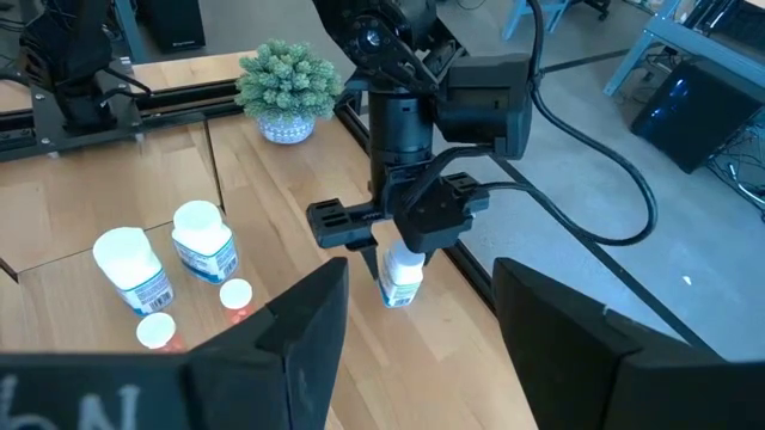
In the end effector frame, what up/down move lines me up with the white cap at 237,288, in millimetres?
down: 126
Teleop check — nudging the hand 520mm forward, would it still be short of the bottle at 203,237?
no
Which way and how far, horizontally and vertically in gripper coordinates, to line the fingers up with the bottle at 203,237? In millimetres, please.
left: 175 and down: 88
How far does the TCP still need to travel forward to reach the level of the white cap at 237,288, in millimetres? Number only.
197
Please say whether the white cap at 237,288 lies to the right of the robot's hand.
no
